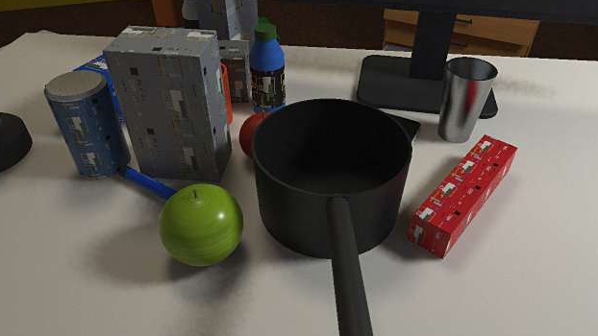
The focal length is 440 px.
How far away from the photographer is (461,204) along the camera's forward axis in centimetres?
46.5

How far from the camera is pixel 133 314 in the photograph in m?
0.417

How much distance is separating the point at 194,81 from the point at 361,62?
419 mm

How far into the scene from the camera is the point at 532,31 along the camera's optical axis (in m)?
1.904

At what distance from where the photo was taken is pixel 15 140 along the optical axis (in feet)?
1.878

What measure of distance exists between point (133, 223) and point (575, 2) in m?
0.656

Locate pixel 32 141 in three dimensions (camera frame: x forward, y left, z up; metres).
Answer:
(0.613, 0.367, 0.037)

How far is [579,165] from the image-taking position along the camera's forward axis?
576mm

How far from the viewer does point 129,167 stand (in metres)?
0.556

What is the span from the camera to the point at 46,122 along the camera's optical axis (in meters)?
0.657

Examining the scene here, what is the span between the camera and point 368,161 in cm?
55.8

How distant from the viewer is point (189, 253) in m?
0.416

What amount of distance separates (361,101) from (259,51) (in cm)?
18.3

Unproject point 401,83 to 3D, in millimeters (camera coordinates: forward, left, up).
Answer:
(723, -171, 142)

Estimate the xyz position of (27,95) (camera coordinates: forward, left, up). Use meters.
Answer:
(0.714, 0.436, 0.117)
